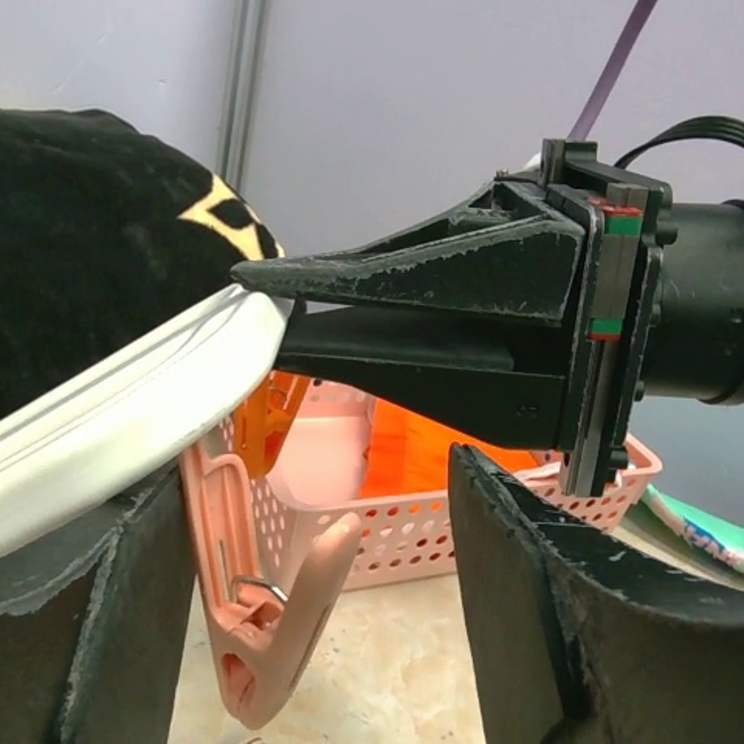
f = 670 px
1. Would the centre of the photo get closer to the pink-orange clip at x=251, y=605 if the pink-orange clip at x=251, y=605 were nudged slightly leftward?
no
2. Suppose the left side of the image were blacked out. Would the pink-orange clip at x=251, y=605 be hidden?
yes
